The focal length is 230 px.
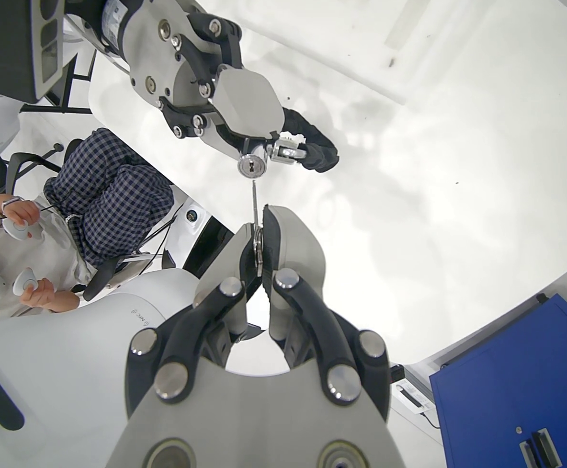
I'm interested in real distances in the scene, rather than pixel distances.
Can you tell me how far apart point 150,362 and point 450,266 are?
0.481 meters

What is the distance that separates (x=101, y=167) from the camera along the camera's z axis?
0.673 meters

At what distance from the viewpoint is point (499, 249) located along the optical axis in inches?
14.85

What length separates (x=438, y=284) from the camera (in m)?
0.428

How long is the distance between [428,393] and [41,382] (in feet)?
5.213

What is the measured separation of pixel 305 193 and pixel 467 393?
1.101 m

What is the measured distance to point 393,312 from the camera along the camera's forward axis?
47.5cm

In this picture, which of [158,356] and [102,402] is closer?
[158,356]

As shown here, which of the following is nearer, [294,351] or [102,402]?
[294,351]

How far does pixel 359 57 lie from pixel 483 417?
118.4 cm

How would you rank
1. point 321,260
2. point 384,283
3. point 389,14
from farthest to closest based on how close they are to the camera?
point 384,283
point 389,14
point 321,260

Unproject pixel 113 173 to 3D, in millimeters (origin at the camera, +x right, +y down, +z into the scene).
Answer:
(-584, -205, 714)

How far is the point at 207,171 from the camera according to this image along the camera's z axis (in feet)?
1.573

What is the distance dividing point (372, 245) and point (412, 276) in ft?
0.311

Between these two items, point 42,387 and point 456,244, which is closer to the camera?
point 42,387

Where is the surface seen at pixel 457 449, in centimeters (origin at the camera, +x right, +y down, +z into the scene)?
(61.5, 76.2, 77.5)

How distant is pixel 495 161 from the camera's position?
0.336 meters

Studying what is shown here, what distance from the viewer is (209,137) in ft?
0.534

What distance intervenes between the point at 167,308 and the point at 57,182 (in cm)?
68.8

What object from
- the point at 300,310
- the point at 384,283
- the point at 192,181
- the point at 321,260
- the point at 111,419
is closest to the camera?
the point at 300,310

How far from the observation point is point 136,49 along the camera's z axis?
14.4 cm

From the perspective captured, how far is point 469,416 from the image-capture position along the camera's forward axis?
826 millimetres

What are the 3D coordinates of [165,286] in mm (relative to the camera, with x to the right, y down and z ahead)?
(-256, 112, 475)
